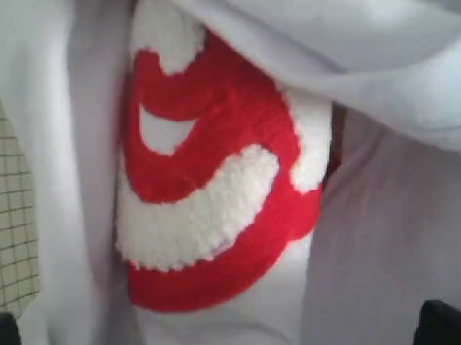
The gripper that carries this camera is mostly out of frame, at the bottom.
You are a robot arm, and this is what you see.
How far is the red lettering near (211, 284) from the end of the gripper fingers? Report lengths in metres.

0.018

